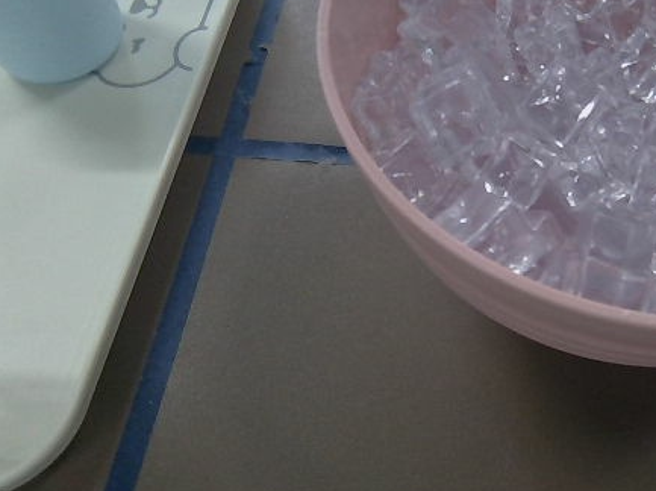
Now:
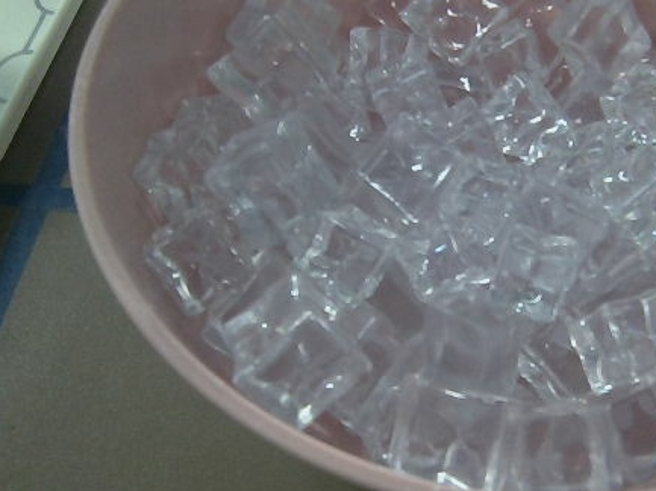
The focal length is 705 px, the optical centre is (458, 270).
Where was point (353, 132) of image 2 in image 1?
[506, 77]
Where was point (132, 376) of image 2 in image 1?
[318, 287]
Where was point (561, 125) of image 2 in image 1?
out of view
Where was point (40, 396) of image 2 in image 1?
[246, 302]
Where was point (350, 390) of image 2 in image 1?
[532, 268]
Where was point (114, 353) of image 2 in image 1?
[301, 269]
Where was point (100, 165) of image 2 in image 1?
[339, 96]
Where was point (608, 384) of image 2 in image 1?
out of view
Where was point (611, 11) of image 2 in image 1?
out of view
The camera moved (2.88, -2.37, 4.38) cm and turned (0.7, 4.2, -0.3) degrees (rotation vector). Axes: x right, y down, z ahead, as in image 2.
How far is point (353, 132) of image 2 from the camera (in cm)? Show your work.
In image 1: (506, 77)
Lens distortion: small
With the camera's turn undone = (506, 77) rotated by (-0.7, -4.2, 0.3) degrees = (455, 87)
Disparity in x = 455 − 353 = 102 px
Pixels from centre = 455 − 458 = -3 px
Depth = (focal length × move right − pixels from centre × move ahead) / disparity = (705 × 2.88 − (-3) × 4.38) / 102 = (2030.4 − (-13.14)) / 102 = 2043.54 / 102 = 20.0 cm
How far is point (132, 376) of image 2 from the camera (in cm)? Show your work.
In image 1: (318, 287)
Lens distortion: small
With the camera's turn undone = (318, 287) rotated by (-0.7, -4.2, 0.3) degrees = (263, 295)
Disparity in x = 263 − 132 = 131 px
Pixels from centre = 263 − 458 = -195 px
Depth = (focal length × move right − pixels from centre × move ahead) / disparity = (705 × 2.88 − (-195) × 4.38) / 131 = (2030.4 − (-854.1)) / 131 = 2884.5 / 131 = 22.0 cm
